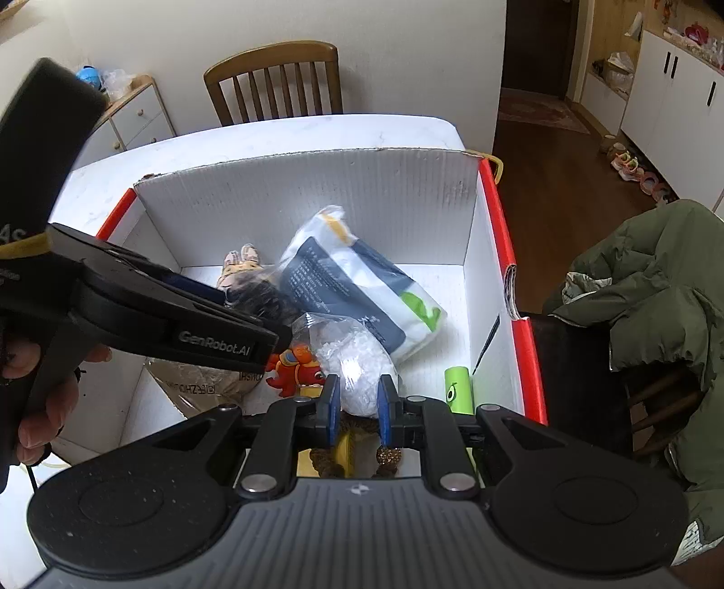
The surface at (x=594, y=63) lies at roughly 1.62 meters from the camera.
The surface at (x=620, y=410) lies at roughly 0.45 meters from the camera.
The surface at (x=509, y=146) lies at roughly 1.72 meters from the camera.
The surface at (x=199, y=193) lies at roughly 0.24 meters from the camera.
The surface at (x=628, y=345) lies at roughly 0.42 meters from the camera.
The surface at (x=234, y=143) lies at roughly 0.46 meters from the camera.
